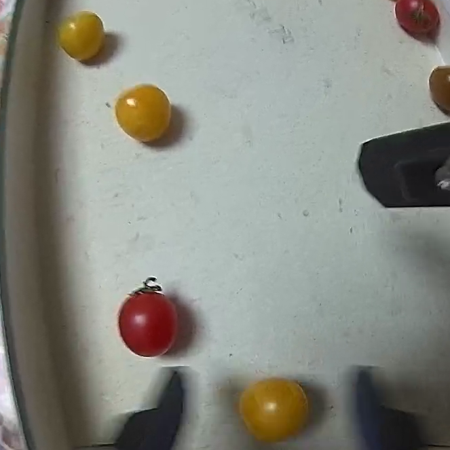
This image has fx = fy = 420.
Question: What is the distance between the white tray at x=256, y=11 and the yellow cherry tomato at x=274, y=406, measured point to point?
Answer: The white tray at x=256, y=11 and the yellow cherry tomato at x=274, y=406 sit about 17.9 centimetres from each other.

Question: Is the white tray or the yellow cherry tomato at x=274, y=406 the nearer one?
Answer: Comparing the white tray and the yellow cherry tomato at x=274, y=406, the smaller distance from the camera belongs to the yellow cherry tomato.

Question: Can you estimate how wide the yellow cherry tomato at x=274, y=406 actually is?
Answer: Side to side, the width of the yellow cherry tomato at x=274, y=406 is about 2.2 centimetres.

